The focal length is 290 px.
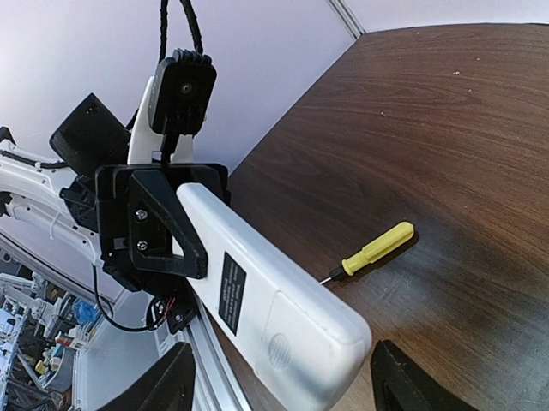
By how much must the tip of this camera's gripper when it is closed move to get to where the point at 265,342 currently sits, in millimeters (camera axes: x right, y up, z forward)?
(-7, 2, 10)

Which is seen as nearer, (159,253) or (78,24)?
(159,253)

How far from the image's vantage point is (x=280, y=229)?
418 millimetres

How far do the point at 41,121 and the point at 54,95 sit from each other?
0.199 ft

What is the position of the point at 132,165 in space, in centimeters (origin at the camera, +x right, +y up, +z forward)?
(-9.8, 2.6, 17.8)

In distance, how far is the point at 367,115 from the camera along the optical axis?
0.445 meters

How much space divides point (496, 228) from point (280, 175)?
0.357 metres

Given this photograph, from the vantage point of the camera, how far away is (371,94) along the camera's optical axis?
0.474 m

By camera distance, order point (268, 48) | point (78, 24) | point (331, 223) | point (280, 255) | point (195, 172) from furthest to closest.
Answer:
point (268, 48) > point (78, 24) > point (331, 223) > point (195, 172) > point (280, 255)

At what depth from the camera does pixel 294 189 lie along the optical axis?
45.5cm

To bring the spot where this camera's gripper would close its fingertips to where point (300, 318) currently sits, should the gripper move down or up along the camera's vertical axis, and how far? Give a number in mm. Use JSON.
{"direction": "up", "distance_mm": 18}

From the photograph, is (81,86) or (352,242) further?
(81,86)

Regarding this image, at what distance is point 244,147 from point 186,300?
1.259ft

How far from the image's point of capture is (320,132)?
1.662 ft

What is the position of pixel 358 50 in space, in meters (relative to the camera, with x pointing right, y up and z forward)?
(0.194, 0.376, 0.627)

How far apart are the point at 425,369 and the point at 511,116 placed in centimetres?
29.6

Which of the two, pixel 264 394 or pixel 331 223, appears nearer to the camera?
pixel 264 394

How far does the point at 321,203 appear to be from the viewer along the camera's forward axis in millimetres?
396

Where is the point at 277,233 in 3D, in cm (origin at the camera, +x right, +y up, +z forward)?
(-0.2, -4.3, 42.0)

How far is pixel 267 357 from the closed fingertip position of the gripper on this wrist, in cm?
1.3

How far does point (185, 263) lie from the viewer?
0.140 metres

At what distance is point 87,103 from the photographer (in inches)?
8.06

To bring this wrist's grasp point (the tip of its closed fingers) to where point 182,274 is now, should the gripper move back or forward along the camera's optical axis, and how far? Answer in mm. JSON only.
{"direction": "forward", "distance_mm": 53}

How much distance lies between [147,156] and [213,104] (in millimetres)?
475

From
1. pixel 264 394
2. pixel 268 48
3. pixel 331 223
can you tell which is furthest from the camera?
pixel 268 48

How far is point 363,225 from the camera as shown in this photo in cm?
32.6

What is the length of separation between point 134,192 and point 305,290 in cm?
12.5
